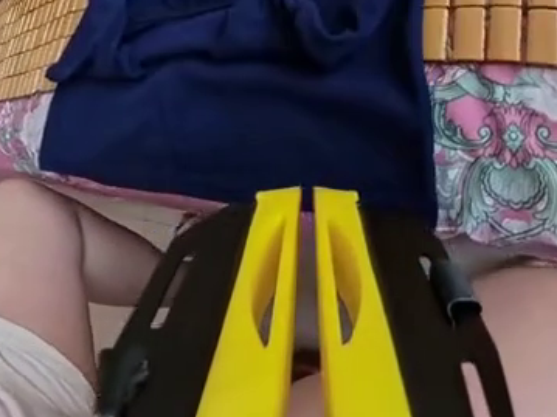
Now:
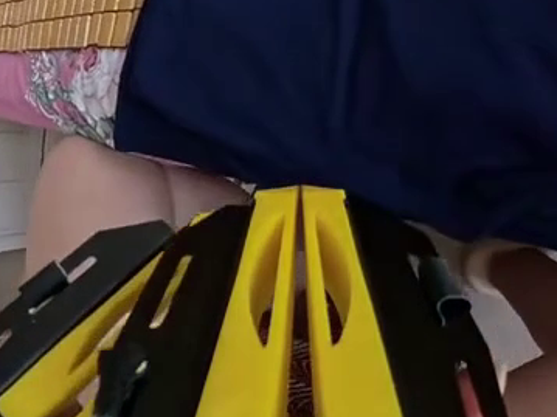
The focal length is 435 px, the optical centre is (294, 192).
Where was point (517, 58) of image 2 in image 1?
[284, 44]
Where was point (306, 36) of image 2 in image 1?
[159, 62]
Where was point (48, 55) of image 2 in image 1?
[10, 103]
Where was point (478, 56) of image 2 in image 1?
[258, 50]
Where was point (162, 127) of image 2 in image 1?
[70, 148]
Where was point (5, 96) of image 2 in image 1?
out of view
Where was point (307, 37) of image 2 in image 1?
[160, 63]
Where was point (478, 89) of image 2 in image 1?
[257, 74]
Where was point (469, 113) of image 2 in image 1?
[251, 95]
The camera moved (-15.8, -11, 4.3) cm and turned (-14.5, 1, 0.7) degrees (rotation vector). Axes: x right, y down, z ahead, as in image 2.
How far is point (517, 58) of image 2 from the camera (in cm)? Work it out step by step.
Match in image 1: (284, 44)
Lens distortion: too large to triangulate
Estimated depth ≈ 25.2 cm
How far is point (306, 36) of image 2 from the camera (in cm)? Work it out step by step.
Match in image 1: (159, 62)
Lens distortion: too large to triangulate
Estimated depth ≈ 33.4 cm
